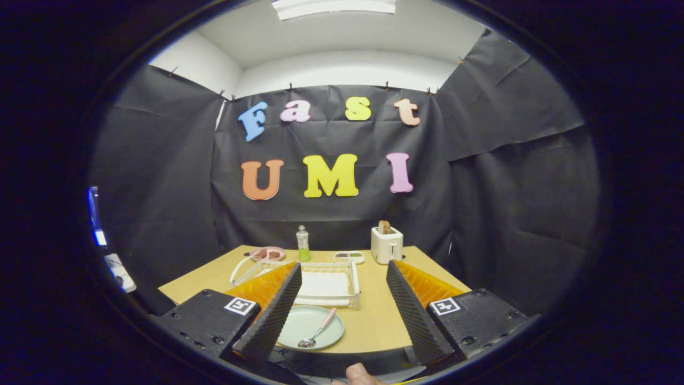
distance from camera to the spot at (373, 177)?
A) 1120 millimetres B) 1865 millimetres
A)
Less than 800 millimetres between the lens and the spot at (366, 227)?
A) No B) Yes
A)
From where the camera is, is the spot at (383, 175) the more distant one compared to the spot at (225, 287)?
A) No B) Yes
B)
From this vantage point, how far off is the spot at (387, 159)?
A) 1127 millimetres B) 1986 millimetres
A)
